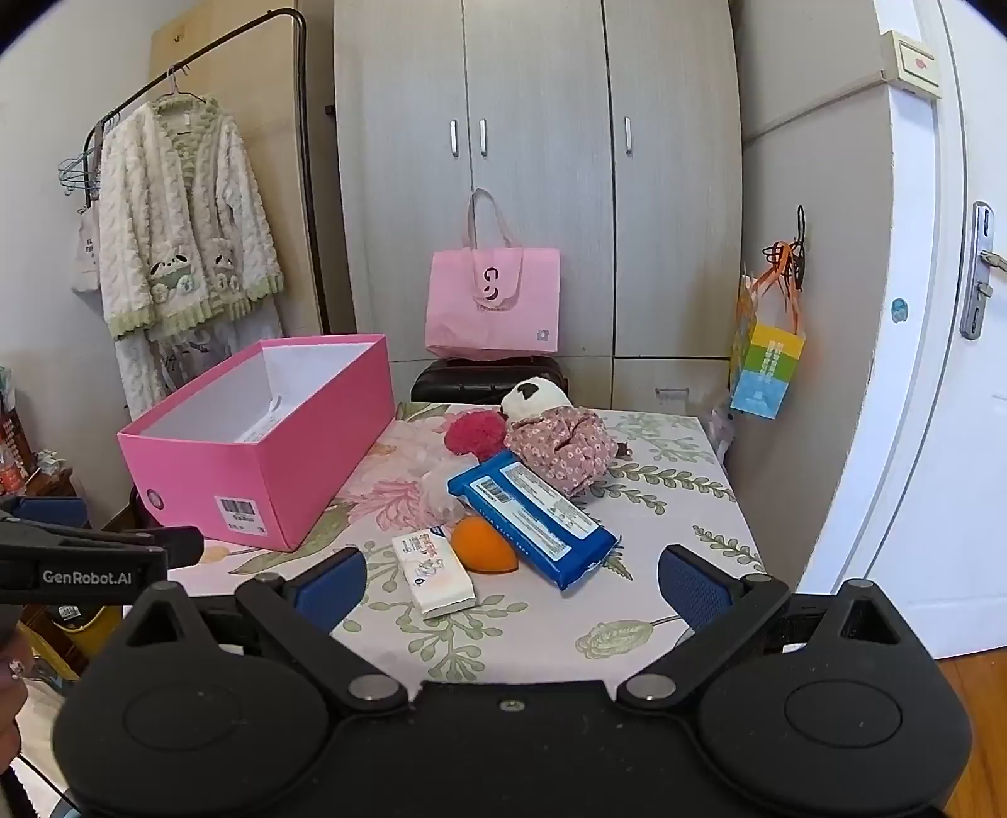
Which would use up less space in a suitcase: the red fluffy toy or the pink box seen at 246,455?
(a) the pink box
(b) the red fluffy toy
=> b
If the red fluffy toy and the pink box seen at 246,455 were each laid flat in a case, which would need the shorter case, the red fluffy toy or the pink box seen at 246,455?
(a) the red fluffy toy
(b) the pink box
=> a
